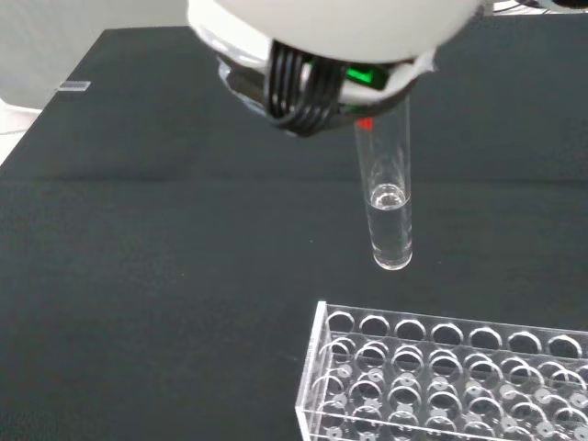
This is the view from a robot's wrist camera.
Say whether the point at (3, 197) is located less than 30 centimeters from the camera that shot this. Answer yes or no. no
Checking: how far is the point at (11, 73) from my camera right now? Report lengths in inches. roughly 43.2 inches
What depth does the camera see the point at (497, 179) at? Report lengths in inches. roughly 22.1 inches
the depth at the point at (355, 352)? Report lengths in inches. roughly 17.4 inches
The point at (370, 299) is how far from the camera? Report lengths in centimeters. roughly 48.1 centimeters
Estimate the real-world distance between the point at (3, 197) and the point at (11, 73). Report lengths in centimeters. roughly 58.2 centimeters
